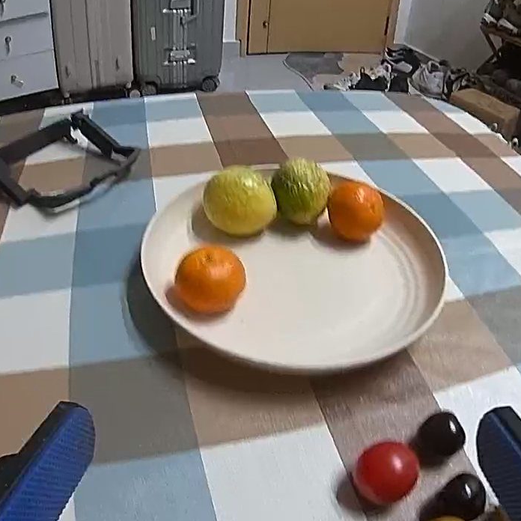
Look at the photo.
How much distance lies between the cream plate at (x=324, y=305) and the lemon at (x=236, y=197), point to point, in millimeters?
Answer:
93 mm
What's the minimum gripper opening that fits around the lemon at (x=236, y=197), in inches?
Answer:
1.9 in
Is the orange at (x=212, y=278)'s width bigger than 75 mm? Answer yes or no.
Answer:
No
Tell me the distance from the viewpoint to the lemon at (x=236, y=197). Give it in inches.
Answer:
12.1 in
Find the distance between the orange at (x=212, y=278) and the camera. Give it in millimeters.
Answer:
257 mm
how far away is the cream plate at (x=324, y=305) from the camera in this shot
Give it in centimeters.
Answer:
29.0 cm
